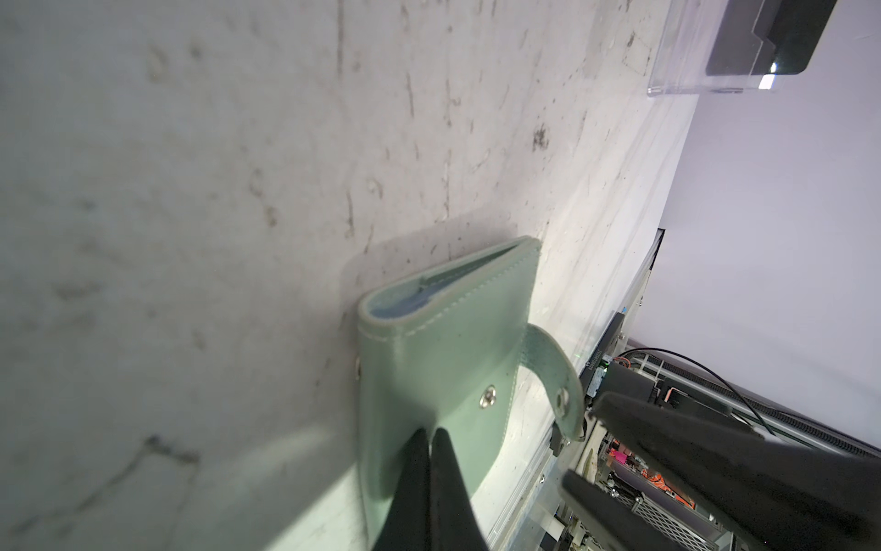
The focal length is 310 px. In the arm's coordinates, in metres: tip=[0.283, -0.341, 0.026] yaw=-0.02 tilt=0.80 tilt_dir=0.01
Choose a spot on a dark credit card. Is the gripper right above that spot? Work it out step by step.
Dark credit card: at (762, 37)
Going straight down, the gripper lands at: (418, 432)
Offset right in the image ≈ 0.263 m
Offset up in the image ≈ 0.125 m
Image right, in the arm's axes = (cos(yaw), sin(yaw)) = (cos(-0.02), sin(-0.02)) = (1.000, -0.020)
Image up, in the arm's axes = (-sin(yaw), cos(yaw)) = (0.020, 1.000)
Move = offset right · image right + offset up · image up = 0.263 · (1.000, -0.020) + 0.125 · (0.020, 1.000) = (0.266, 0.120) m
New position = tip + move = (0.283, -0.341) + (0.266, 0.120) = (0.549, -0.221) m
Distance to move = √(0.266² + 0.120²) = 0.292 m
Lined up (within 0.02 m)? 0.292 ≥ 0.02, so no
